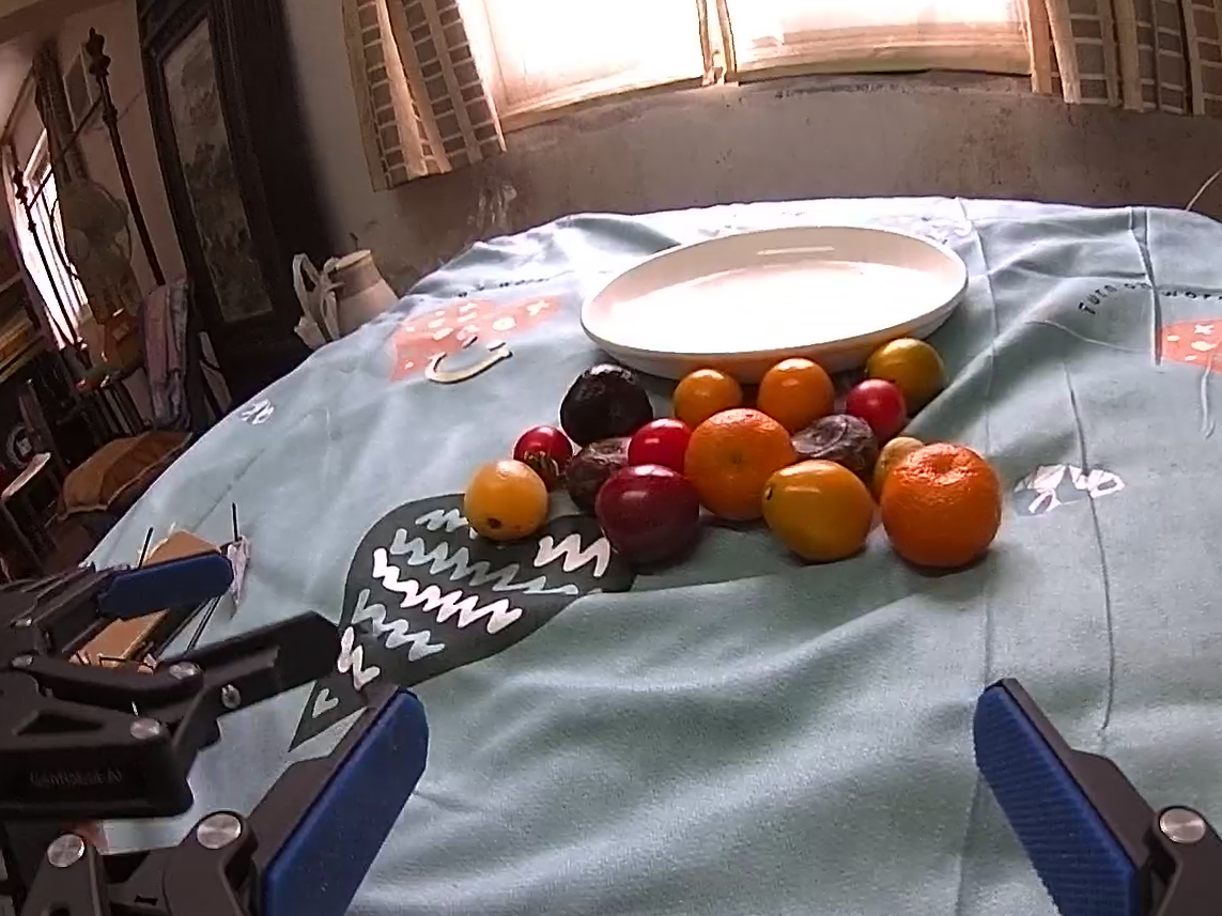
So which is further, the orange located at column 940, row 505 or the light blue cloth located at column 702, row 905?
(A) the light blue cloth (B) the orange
B
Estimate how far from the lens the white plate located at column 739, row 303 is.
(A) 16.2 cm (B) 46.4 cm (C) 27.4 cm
B
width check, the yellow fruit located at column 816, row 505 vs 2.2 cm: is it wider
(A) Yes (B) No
A
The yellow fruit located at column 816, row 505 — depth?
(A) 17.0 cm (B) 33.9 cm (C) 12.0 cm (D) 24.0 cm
D
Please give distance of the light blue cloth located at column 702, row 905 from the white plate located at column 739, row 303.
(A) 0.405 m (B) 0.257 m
A
